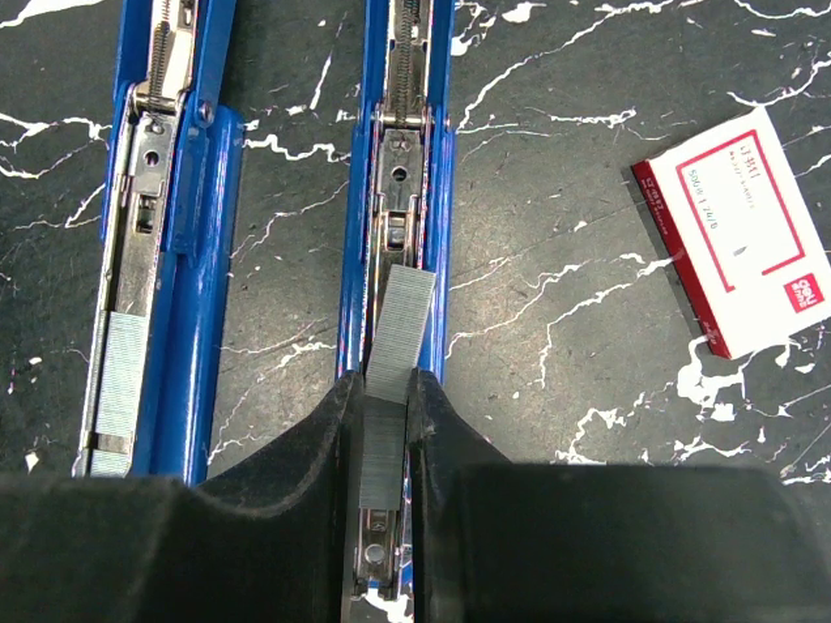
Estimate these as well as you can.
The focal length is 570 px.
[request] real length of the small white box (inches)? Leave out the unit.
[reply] 2.7
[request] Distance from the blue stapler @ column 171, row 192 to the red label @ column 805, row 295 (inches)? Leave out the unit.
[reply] 7.5
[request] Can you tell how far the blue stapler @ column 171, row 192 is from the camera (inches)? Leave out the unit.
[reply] 6.1
